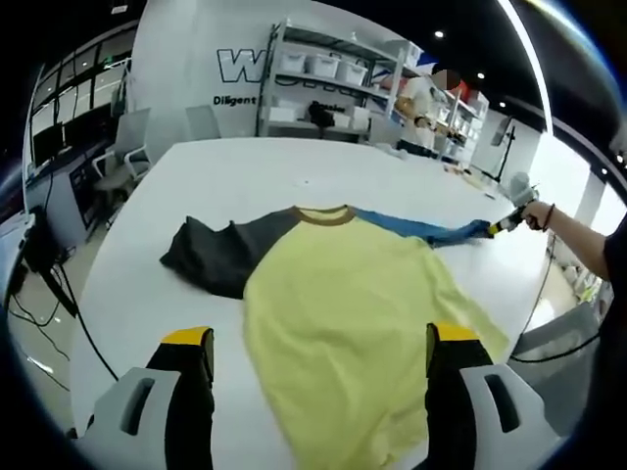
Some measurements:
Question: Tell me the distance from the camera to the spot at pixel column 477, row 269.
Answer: around 35.2 cm

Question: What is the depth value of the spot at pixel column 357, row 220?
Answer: around 41.5 cm

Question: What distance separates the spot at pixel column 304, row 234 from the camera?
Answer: around 35.2 cm

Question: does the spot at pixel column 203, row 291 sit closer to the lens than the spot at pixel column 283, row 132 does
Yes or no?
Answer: yes

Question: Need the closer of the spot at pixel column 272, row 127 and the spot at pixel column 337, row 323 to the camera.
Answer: the spot at pixel column 337, row 323

